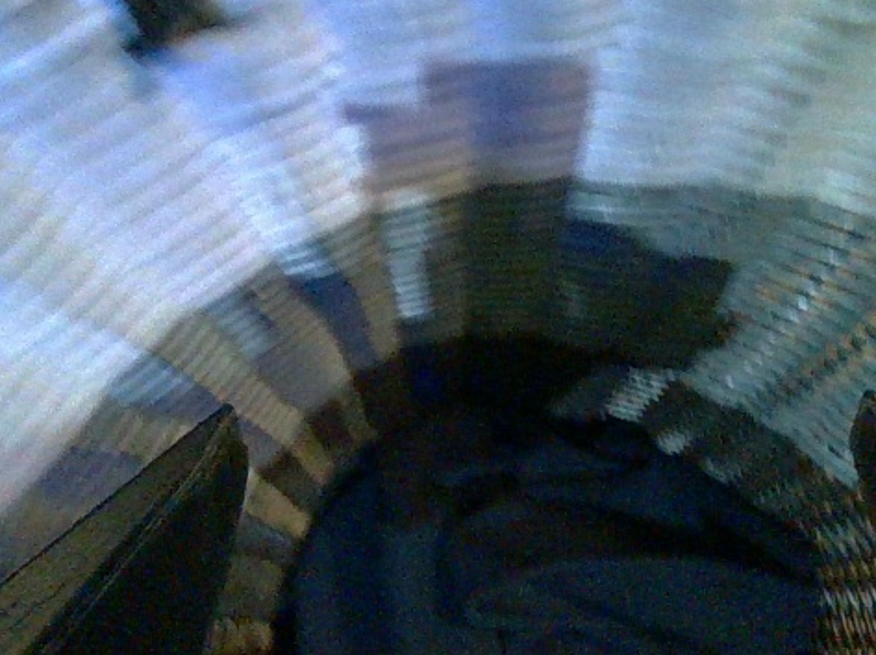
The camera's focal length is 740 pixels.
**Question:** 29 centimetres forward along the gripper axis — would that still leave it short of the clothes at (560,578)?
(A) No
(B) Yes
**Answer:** (A)

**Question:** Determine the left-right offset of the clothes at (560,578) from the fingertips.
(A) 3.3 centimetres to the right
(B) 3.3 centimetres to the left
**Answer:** (A)

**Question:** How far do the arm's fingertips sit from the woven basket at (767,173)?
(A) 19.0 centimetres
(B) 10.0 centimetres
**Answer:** (A)

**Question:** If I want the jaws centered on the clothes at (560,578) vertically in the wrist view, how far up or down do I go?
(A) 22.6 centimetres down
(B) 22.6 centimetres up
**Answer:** (A)

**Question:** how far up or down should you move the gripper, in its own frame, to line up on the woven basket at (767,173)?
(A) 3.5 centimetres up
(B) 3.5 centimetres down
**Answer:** (B)

